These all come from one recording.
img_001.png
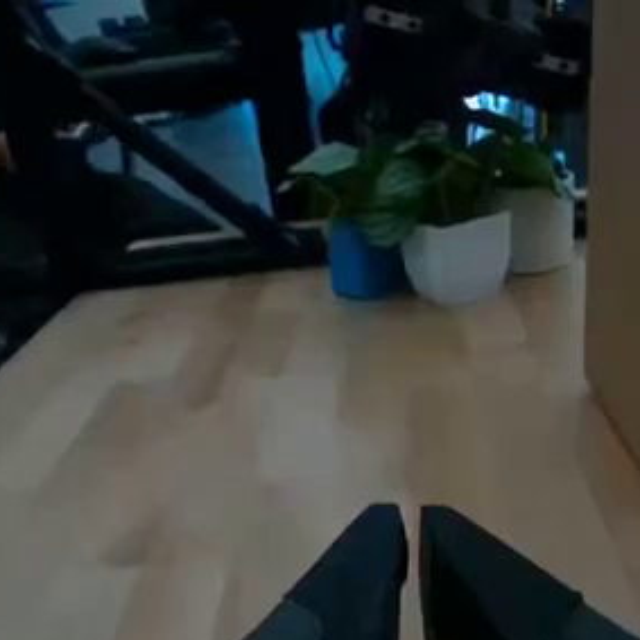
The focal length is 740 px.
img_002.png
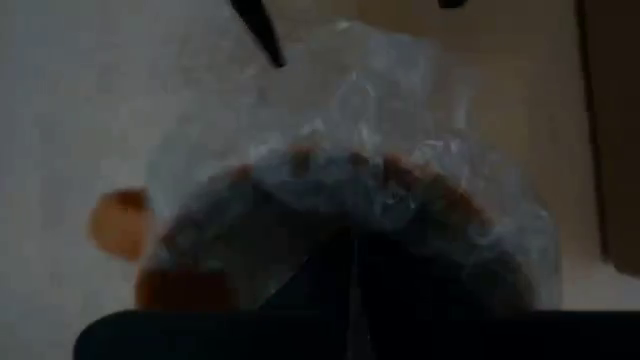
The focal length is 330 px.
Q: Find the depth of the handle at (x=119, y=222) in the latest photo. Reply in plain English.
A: The depth is 161 millimetres.
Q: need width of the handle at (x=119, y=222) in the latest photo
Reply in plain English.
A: Just about 32 millimetres.
